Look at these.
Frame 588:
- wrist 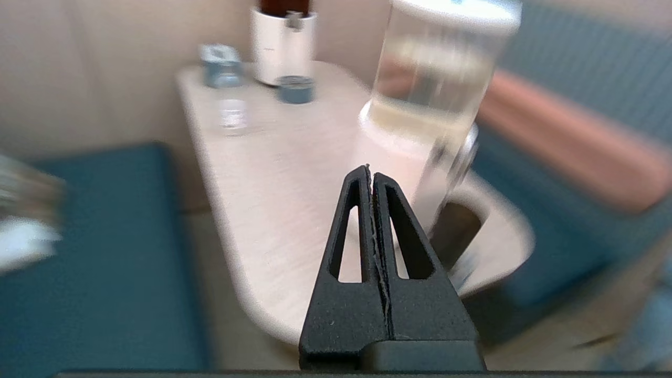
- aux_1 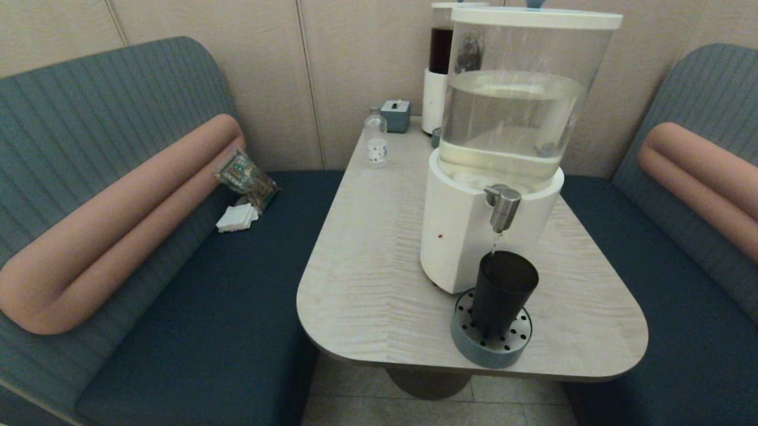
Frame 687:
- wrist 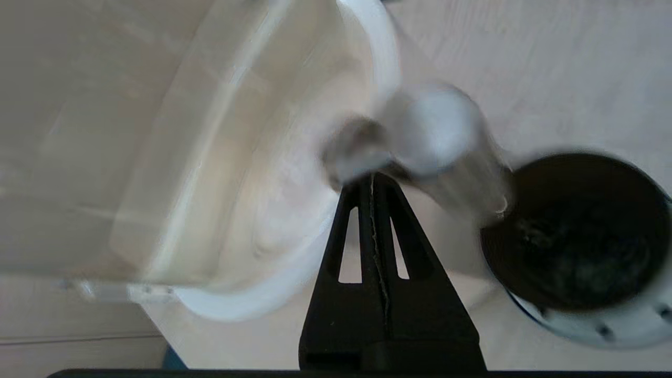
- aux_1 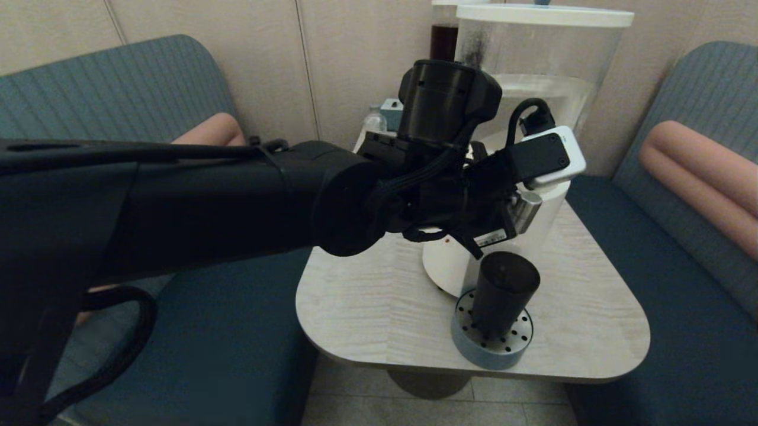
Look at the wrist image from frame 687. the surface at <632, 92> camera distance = 0.282 metres.
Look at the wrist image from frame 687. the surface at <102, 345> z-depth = 1.052 metres.
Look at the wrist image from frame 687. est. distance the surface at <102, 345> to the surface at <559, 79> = 1.320 metres.
